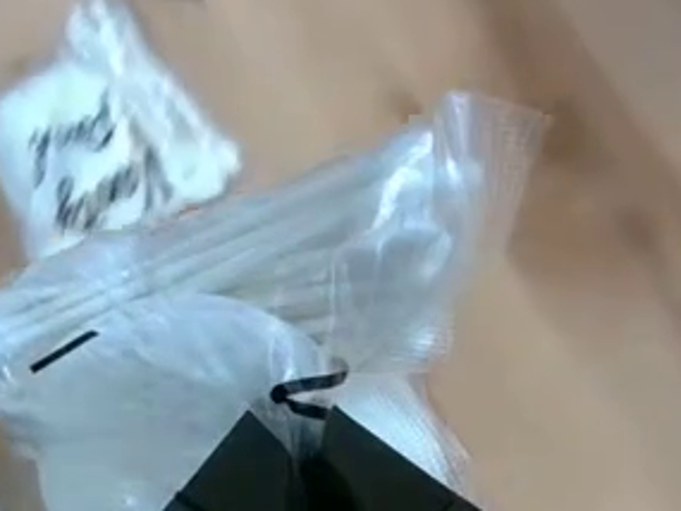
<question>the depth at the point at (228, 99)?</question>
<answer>approximately 28.9 centimeters</answer>
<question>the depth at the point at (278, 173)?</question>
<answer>approximately 28.2 centimeters</answer>
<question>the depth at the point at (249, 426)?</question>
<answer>approximately 9.5 centimeters</answer>
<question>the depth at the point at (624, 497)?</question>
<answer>approximately 25.7 centimeters</answer>
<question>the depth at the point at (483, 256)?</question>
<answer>approximately 27.1 centimeters</answer>
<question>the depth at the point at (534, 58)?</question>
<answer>approximately 27.9 centimeters</answer>
